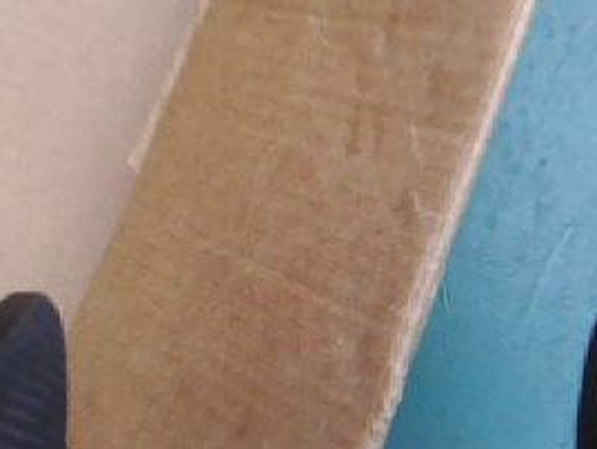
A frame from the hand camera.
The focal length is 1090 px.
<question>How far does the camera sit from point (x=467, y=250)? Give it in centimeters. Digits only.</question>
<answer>29.1</answer>
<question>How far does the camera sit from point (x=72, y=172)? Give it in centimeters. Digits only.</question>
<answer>29.8</answer>
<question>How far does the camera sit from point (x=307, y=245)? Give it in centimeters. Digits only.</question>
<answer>20.6</answer>
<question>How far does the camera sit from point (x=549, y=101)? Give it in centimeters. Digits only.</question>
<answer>28.9</answer>
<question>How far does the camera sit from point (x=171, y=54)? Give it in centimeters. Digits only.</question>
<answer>29.6</answer>
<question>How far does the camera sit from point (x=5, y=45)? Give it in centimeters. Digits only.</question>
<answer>29.9</answer>
